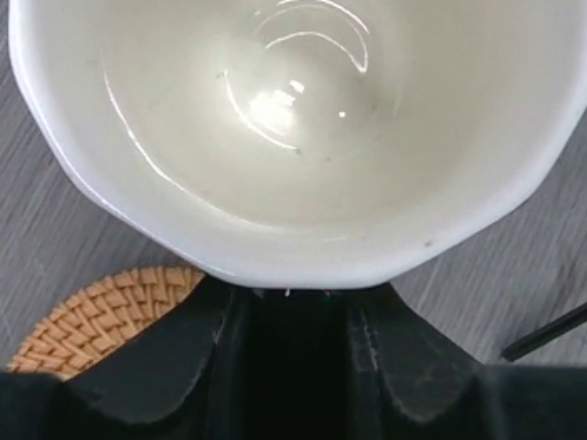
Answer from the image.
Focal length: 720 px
What's the range from the camera to the spot at x=76, y=2? -> I'd say 10 centimetres.
Is it the spot at x=174, y=133 or the spot at x=474, y=345 that's farther from the camera? -> That would be the spot at x=474, y=345.
does the spot at x=385, y=144 sit further than 6 centimetres away from the lens
(Y/N) -> Y
Can you see whether the spot at x=546, y=61 or the spot at x=348, y=173 is farther from the camera? -> the spot at x=348, y=173
Tell me how far into the scene the spot at x=325, y=405 sits, measured from the camera. -> 11 centimetres from the camera.
